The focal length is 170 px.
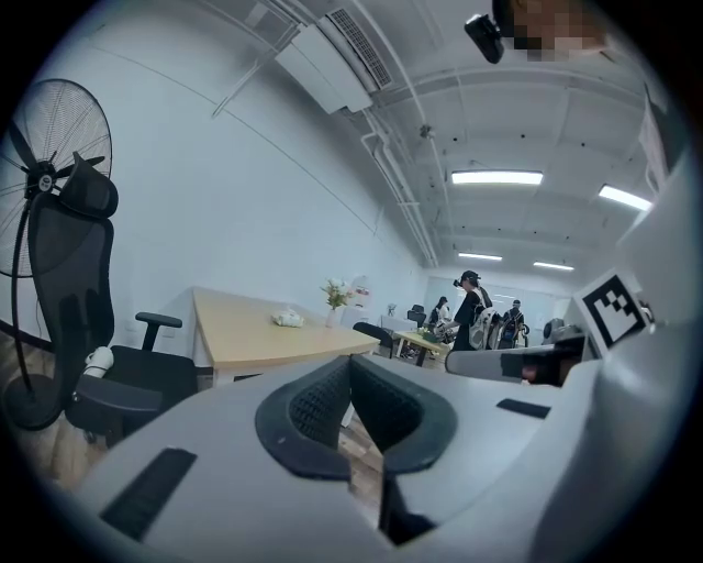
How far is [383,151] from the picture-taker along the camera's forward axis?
64.51 inches

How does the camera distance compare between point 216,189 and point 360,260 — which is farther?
point 360,260

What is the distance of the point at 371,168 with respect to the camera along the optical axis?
2.40 m

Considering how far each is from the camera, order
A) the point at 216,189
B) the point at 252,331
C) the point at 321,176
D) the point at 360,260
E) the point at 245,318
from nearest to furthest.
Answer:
the point at 252,331, the point at 245,318, the point at 216,189, the point at 321,176, the point at 360,260

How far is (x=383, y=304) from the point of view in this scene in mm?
3327

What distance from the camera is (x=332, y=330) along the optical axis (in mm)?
1036

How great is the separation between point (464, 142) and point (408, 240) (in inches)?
97.33

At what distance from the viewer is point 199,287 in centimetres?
93.1

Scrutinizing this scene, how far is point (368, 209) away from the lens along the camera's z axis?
97.13 inches

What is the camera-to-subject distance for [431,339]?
5.124 ft

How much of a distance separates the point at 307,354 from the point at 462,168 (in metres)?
3.31

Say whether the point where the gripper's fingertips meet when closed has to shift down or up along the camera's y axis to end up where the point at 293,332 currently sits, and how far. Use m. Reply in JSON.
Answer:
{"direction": "down", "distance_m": 0.211}

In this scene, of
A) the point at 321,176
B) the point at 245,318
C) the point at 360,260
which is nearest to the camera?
the point at 245,318

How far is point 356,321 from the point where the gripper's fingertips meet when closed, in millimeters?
2119

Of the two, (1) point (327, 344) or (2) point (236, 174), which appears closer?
(1) point (327, 344)

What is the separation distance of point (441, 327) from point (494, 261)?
4568 mm

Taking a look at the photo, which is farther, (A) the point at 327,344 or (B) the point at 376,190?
(B) the point at 376,190

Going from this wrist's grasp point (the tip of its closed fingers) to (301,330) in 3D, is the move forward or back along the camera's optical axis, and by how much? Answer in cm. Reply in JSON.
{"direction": "forward", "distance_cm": 72.1}

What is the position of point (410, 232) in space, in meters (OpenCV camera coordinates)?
(1.531, -1.173, 4.052)

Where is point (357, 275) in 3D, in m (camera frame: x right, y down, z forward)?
(0.100, -0.038, 2.462)

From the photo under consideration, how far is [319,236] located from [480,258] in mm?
5156

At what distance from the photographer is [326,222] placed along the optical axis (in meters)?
1.84

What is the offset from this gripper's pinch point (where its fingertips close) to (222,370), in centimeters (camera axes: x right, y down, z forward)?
(-33.9, 18.5, 22.2)

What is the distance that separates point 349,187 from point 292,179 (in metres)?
0.89

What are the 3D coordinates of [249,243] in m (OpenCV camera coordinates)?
(-0.821, -0.280, 1.213)

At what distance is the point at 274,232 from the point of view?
1367mm

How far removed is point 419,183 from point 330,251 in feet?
6.97
